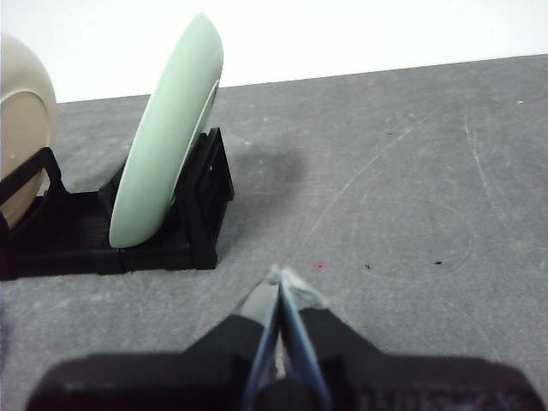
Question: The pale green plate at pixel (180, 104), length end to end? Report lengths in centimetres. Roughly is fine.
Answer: Approx. 17 centimetres

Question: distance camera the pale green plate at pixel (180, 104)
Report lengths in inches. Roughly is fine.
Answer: Approx. 9 inches

